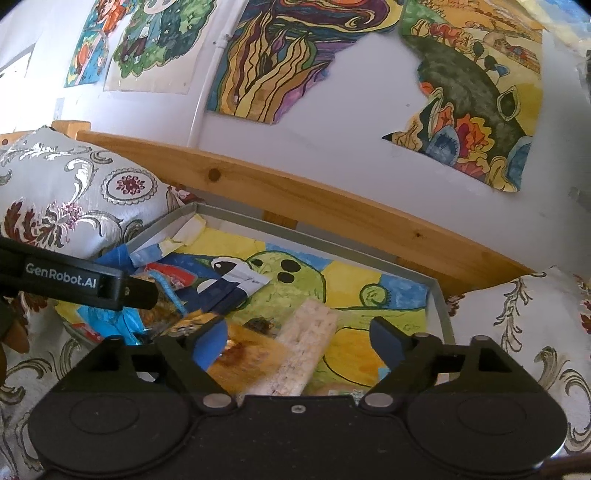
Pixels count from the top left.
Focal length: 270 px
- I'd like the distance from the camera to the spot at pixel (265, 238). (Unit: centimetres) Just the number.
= 37.1
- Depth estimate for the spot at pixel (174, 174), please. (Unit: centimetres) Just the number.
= 37.6
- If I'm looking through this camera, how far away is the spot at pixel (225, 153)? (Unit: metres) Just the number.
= 0.425
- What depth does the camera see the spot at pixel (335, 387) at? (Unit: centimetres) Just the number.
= 18.9
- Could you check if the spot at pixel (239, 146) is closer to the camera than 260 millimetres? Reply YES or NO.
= NO
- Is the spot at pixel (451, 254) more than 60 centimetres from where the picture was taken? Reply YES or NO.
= NO
